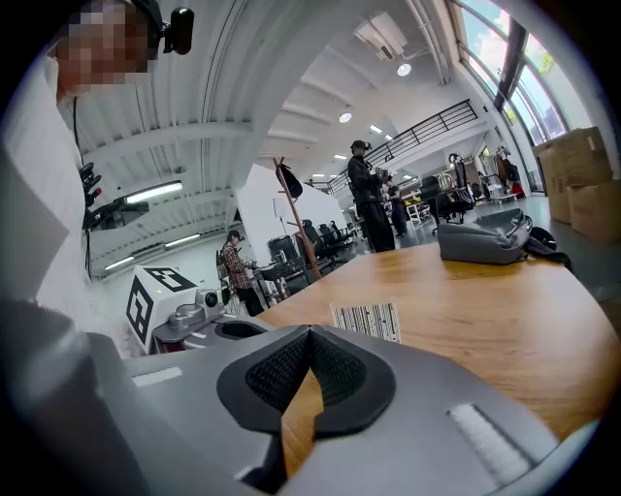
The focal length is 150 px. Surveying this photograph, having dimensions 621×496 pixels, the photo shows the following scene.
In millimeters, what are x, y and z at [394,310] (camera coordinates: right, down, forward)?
(106, 75, 165)

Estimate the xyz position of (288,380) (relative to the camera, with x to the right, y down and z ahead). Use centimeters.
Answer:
(-1.4, 7.8, 7.1)

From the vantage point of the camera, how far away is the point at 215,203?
350.6cm

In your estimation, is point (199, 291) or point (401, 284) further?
point (401, 284)

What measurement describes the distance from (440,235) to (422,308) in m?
0.349

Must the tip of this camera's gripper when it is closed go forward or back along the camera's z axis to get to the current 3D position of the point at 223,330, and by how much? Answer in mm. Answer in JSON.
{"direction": "forward", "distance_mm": 30}

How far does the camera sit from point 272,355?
0.064 meters

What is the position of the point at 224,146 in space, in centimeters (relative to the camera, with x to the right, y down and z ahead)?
(-137.1, -166.6, 183.6)

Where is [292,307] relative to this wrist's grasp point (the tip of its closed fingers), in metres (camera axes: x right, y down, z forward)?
(-0.074, 0.191, 0.506)

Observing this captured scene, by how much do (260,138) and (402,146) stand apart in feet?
19.036

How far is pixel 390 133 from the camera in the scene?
478.7cm

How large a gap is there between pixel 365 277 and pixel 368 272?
0.189 feet

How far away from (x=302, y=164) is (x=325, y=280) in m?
6.375

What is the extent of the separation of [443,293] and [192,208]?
446.5cm

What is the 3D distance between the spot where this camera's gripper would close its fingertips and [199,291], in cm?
13.1

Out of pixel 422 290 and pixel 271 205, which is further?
pixel 271 205

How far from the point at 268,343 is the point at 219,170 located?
3.268m

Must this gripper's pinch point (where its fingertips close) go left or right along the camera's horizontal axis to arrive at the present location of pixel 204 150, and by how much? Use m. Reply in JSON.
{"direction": "left", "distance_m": 1.652}

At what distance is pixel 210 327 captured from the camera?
0.420 ft

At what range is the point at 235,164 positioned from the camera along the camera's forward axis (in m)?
2.290

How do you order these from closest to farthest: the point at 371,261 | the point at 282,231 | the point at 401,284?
the point at 401,284 → the point at 371,261 → the point at 282,231

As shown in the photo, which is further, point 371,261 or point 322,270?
point 322,270

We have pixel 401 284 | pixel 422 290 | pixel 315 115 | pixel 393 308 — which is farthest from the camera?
pixel 315 115

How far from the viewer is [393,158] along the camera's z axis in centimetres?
478.0

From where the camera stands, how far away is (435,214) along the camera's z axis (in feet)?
4.540

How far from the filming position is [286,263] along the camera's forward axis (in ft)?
6.030

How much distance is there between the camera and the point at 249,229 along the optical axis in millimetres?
2998
